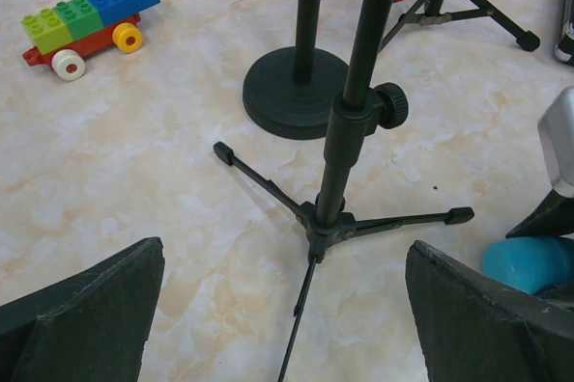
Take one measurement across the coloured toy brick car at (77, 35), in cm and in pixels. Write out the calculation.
True size ≈ 13.3 cm
Opposite edges: (23, 58), (151, 6)
Apparent size = √((151 − 23)² + (58 − 6)²) = 138 px
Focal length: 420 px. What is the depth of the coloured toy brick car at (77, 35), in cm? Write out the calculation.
Depth = focal length × true size ÷ apparent size = 420 × 13.3 ÷ 138 = 40.5 cm
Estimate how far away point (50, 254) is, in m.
0.315
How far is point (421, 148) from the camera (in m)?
0.371
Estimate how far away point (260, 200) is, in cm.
34.1
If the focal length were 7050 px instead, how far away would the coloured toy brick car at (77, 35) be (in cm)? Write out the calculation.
Depth = focal length × true size ÷ apparent size = 7050 × 13.3 ÷ 138 = 679.5 cm
